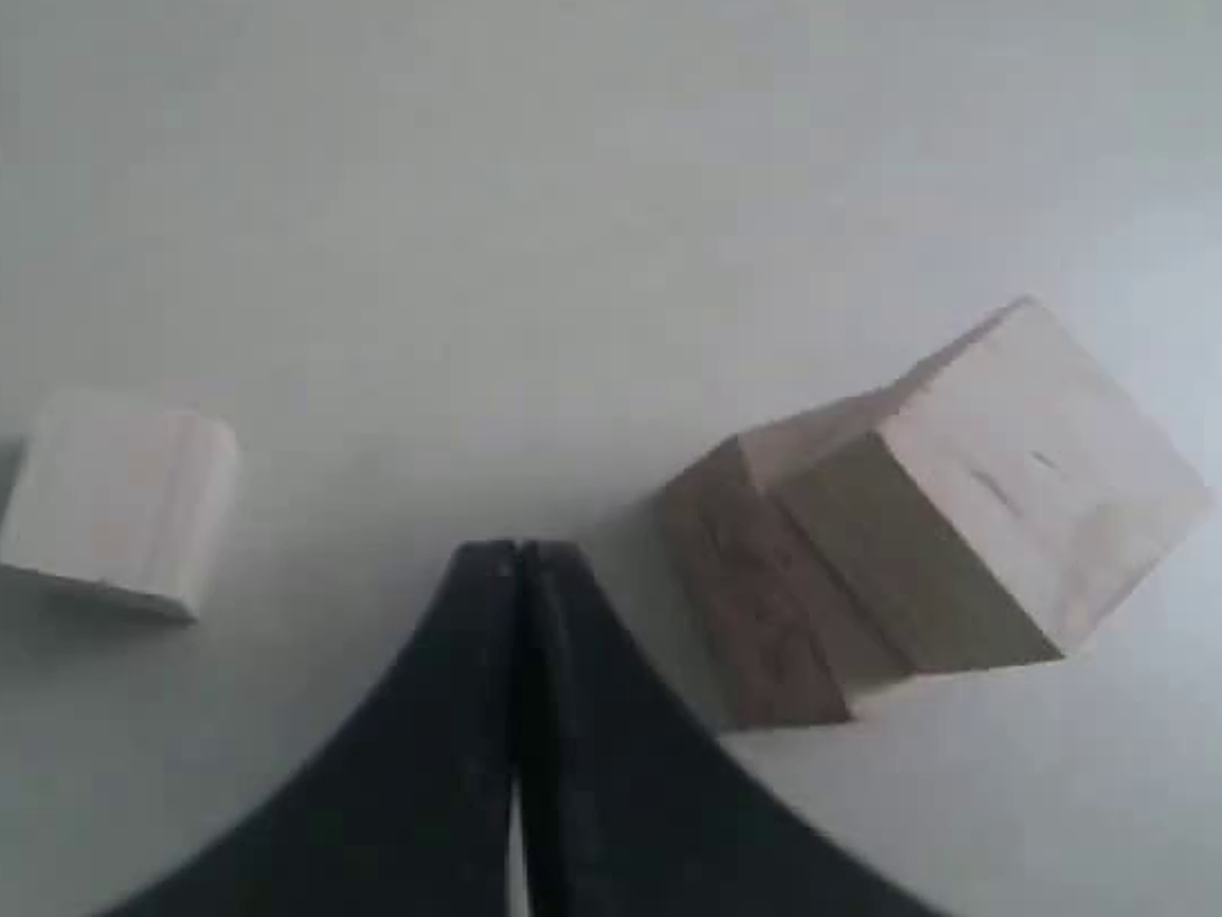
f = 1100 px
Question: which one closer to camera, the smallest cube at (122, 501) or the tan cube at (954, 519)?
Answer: The tan cube is closer to the camera.

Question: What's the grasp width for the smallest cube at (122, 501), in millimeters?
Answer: My estimate is 58 millimeters.

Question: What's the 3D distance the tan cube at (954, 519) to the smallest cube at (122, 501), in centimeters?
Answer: It's about 20.8 centimeters.

